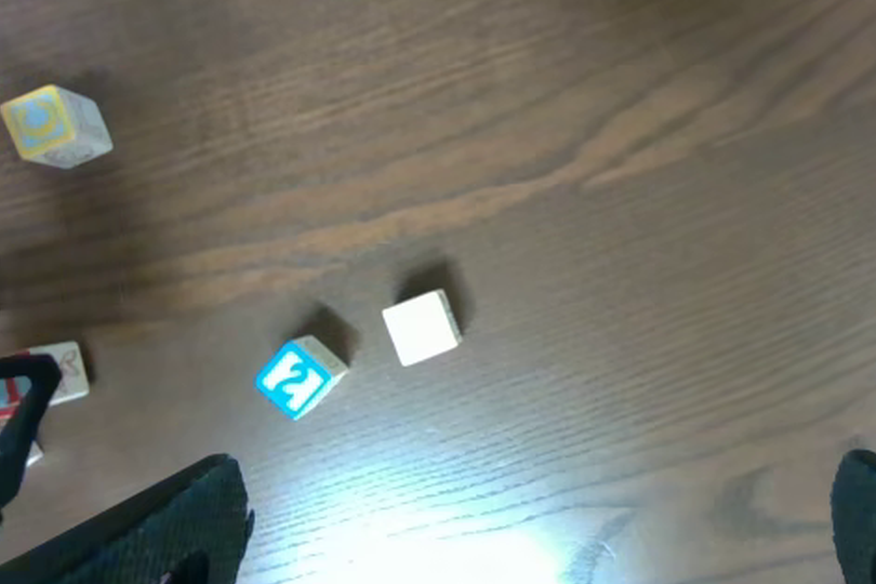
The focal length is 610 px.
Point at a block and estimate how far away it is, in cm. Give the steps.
Location: (54, 121)
Opposite edges: (40, 90), (73, 167)
Apparent size = √((73 - 40)² + (167 - 90)²) = 84 px
True size ≈ 4.1 cm
Depth = focal length · true size / apparent size = 610 · 4.1 / 84 = 29.8 cm
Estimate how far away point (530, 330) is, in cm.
33.8
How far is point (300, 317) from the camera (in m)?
0.34
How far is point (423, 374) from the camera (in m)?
0.34
